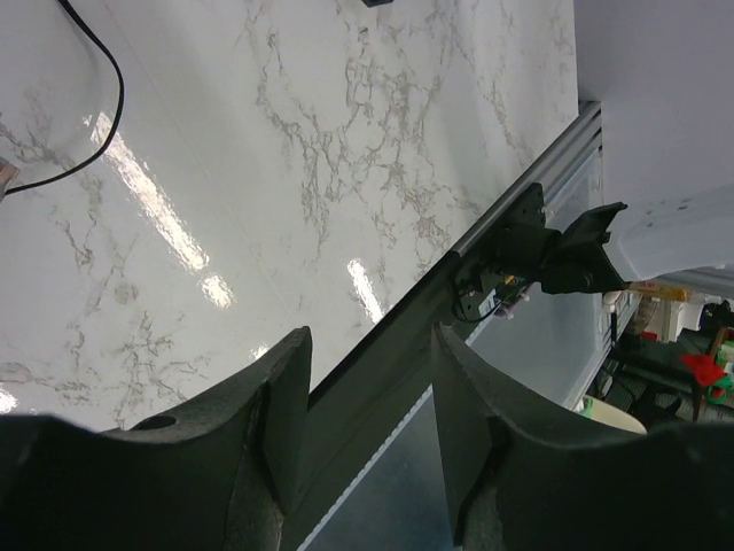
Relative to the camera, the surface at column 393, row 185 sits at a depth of 40cm.
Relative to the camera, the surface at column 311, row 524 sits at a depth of 42cm.
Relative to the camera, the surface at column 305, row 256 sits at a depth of 35cm.
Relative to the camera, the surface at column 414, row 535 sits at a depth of 57cm.
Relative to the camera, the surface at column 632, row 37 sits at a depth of 59cm.
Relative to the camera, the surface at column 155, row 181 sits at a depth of 26cm.
